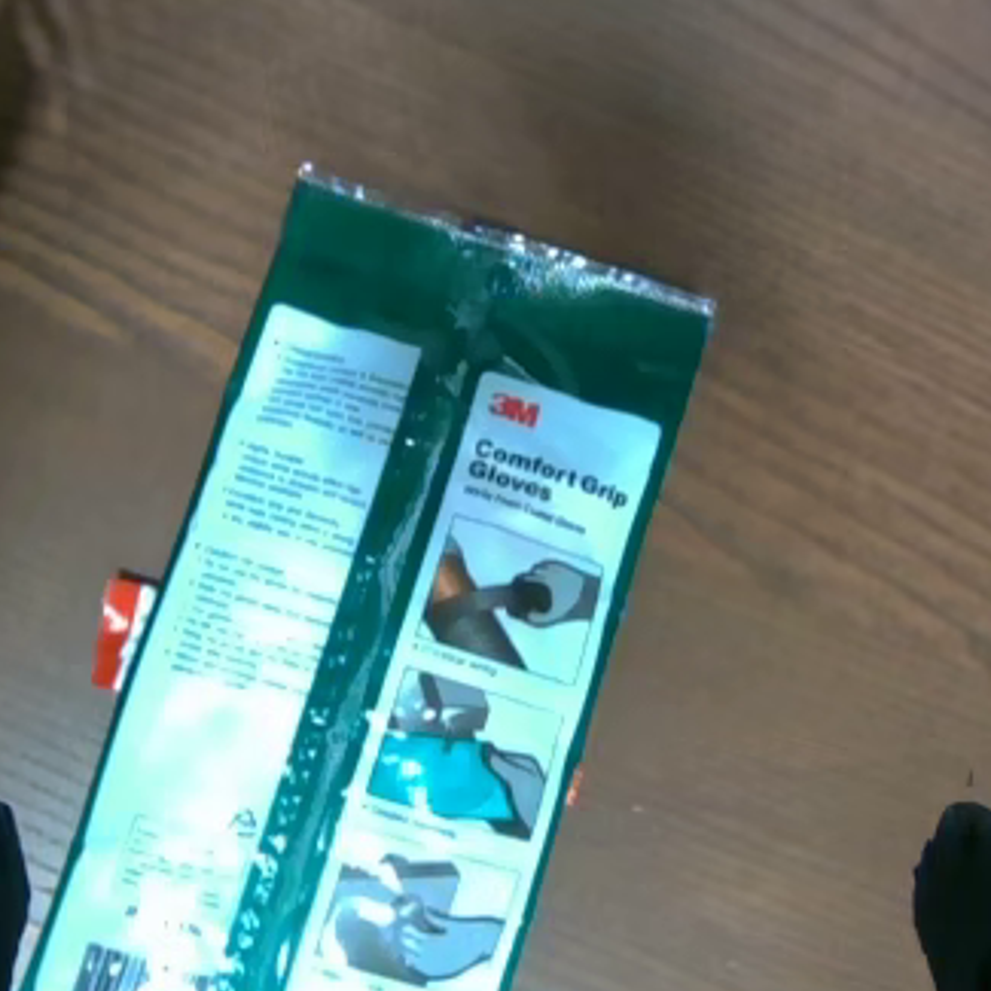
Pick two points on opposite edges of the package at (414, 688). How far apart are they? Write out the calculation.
True size ≈ 13.5 cm
Edge pixels: (153, 610), (585, 740)
Size in the image = √((585 - 153)² + (740 - 610)²) = 451 px
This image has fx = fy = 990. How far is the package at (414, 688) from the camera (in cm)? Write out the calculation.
Depth = focal length × true size / size in the image = 990 × 13.5 / 451 = 29.6 cm
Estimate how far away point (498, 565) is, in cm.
30.0
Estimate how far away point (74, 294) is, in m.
0.321
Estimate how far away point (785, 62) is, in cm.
36.2
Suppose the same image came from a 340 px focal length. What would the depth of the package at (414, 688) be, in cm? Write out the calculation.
Depth = focal length × true size / size in the image = 340 × 13.5 / 451 = 10.2 cm
